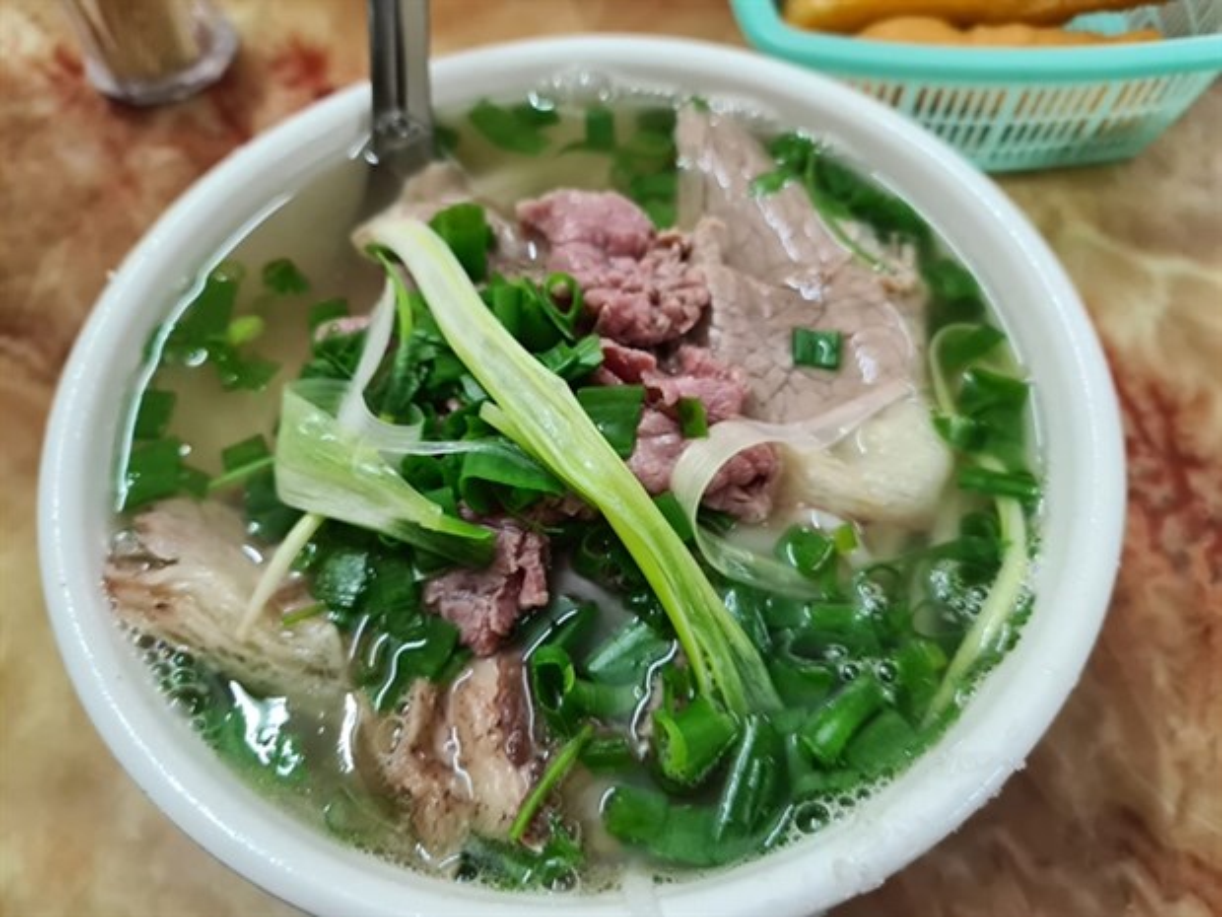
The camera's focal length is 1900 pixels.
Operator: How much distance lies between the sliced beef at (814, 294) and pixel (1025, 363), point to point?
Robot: 1.6 in.
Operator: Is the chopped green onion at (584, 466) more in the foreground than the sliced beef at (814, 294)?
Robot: Yes.
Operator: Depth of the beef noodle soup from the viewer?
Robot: 12.0 in.
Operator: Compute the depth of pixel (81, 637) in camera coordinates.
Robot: 11.8 in.
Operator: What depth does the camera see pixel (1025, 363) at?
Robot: 13.2 in.
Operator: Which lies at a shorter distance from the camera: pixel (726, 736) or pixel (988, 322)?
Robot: Pixel (726, 736).
